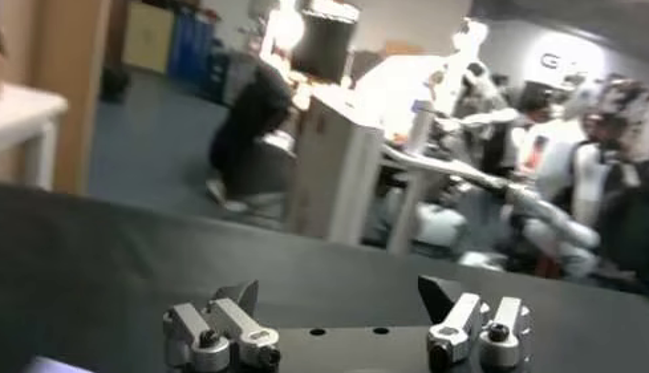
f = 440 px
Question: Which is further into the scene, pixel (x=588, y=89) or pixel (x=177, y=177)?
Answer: pixel (x=177, y=177)

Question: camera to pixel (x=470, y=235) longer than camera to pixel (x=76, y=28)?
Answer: yes

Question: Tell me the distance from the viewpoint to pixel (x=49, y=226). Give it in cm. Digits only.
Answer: 48

